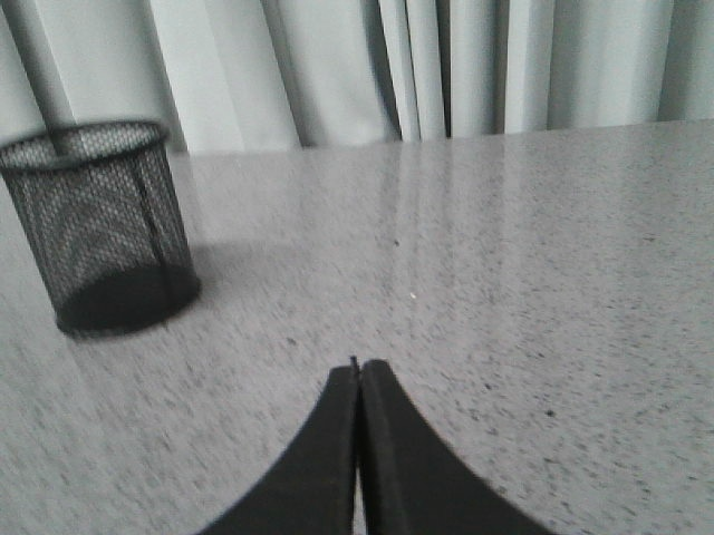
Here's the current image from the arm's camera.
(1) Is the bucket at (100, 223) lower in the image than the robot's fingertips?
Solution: No.
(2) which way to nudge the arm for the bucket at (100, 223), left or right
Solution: That's left.
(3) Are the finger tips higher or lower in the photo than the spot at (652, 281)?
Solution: The finger tips are lower in the photo.
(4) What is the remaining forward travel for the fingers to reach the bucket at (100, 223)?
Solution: 16.2 centimetres in the pointing direction.
